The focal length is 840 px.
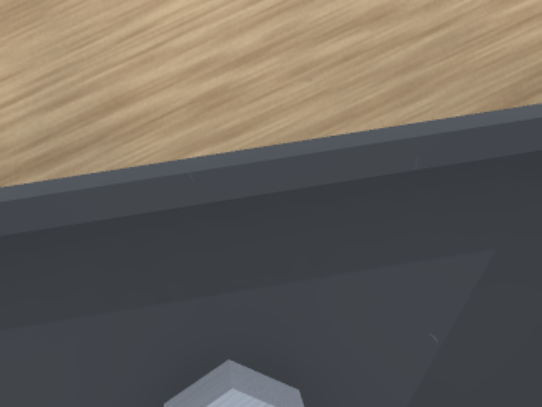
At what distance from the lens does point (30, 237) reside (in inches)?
7.47

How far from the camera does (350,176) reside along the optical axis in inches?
6.90

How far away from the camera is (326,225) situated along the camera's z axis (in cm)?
19.6

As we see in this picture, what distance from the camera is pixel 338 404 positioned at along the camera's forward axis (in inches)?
8.06

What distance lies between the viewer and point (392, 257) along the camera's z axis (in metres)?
0.199

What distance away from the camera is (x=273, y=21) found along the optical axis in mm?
189

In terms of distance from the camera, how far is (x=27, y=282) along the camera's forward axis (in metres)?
0.192
